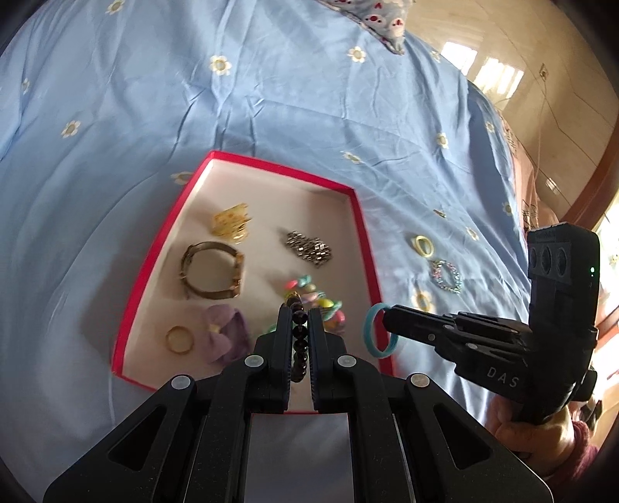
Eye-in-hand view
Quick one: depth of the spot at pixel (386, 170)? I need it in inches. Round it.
approx. 18 inches
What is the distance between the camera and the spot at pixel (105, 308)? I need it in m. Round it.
approx. 0.14 meters
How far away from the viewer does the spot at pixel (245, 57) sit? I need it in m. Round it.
approx. 0.35 meters
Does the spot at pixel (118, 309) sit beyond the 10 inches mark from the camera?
no
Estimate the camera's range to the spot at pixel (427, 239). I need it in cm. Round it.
approx. 34 centimeters
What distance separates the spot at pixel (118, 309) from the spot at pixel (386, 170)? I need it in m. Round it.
approx. 0.50 meters
